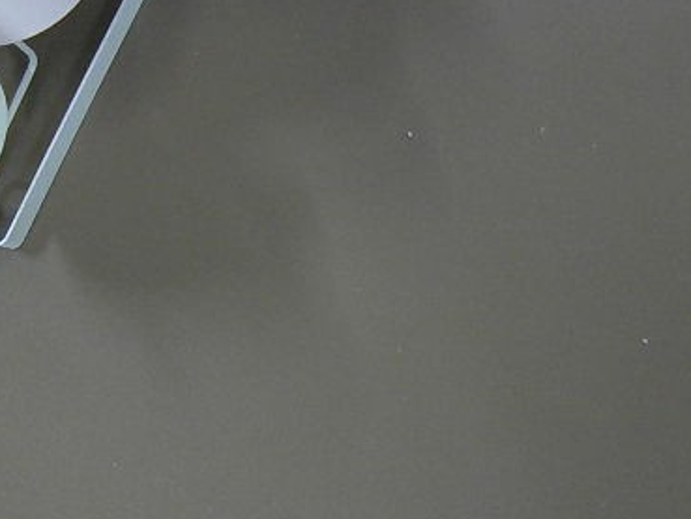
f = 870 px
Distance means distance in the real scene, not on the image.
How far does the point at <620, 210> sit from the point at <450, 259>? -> About 3.0 inches.
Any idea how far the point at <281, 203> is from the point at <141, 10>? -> About 4.4 inches.
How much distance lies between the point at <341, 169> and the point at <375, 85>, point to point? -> About 1.6 inches.
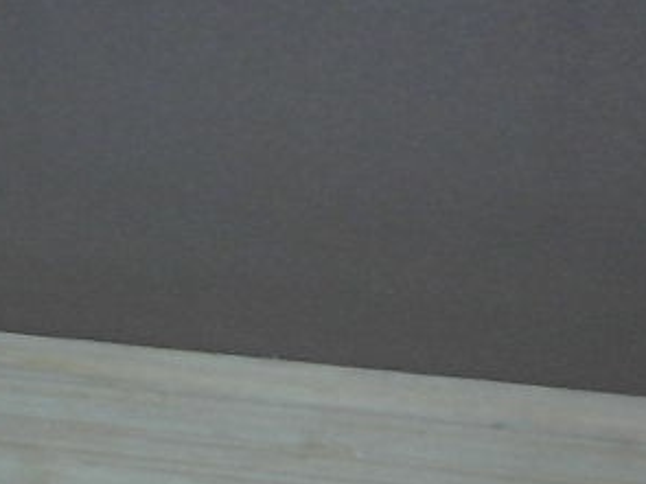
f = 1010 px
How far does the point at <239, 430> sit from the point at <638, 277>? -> About 3.0 inches.
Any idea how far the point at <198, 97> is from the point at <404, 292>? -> About 2.0 inches.
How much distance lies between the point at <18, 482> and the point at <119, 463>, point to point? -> About 0.7 inches.
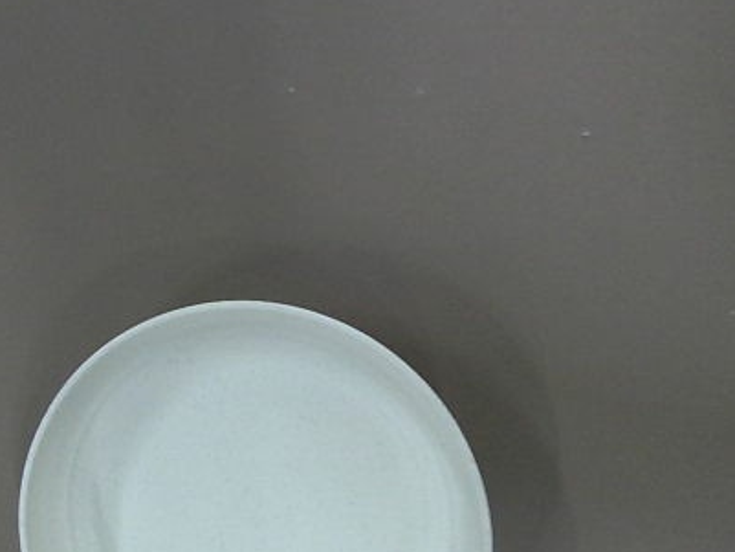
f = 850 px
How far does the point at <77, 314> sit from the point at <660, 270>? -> About 9.6 inches.
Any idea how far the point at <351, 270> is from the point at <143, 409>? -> About 4.1 inches.
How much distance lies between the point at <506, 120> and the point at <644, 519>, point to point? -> About 6.8 inches.
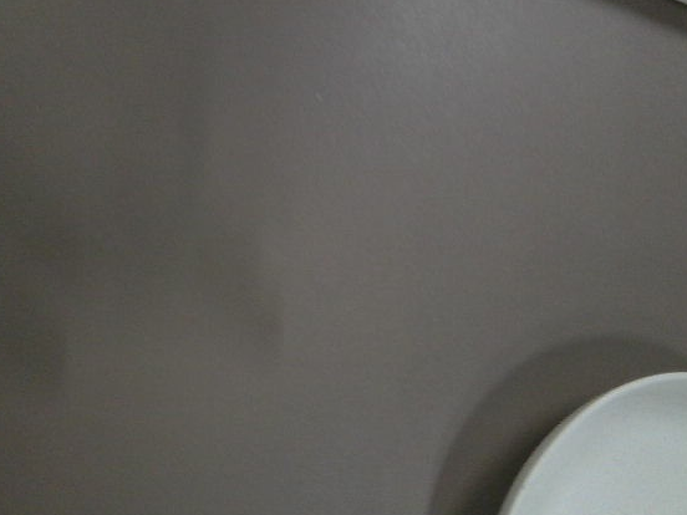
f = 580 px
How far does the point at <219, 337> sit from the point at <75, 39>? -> About 4.6 inches.
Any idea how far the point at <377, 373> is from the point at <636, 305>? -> About 5.0 inches.
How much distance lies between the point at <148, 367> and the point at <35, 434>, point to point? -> About 1.6 inches.
